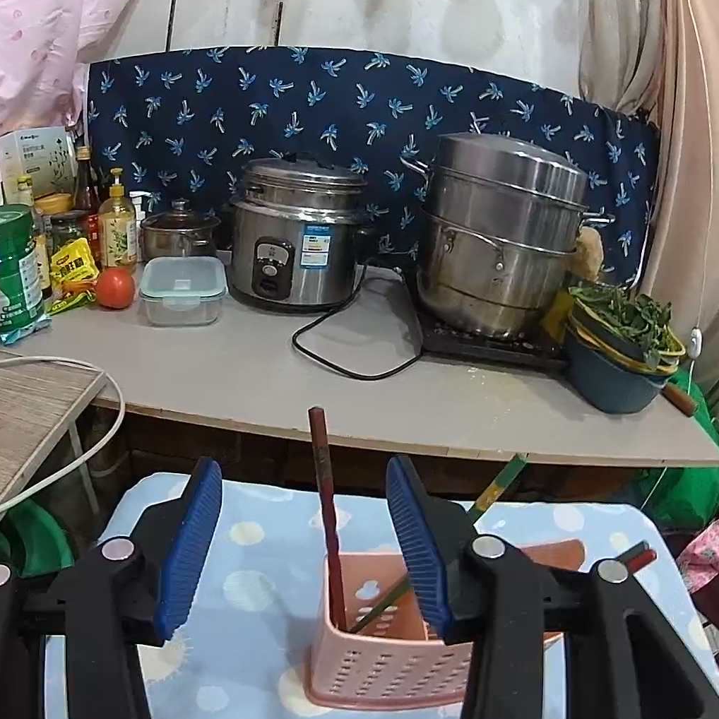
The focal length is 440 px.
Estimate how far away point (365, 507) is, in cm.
45.7
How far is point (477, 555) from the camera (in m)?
0.070
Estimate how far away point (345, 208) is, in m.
0.734
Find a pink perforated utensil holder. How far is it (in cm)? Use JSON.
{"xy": [386, 662], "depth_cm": 20.9}
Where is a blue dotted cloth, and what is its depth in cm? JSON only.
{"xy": [245, 669], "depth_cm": 28.3}
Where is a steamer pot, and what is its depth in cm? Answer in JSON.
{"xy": [505, 232], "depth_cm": 59.1}
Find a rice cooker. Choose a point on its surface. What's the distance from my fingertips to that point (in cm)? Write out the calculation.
Where the fingertips would meet: at (301, 464), depth ≈ 13.1 cm
Rice cooker: at (293, 245), depth ≈ 71.5 cm
Ahead = object depth - fingertip depth = 71.5 - 13.1 = 58.4 cm
Right of the fingertips ≈ -1.5 cm
Down from the fingertips ≈ -21.2 cm
Distance = √(ahead² + right² + down²) = √(58.4² + (-1.5)² + (-21.2)²) = 62.1 cm
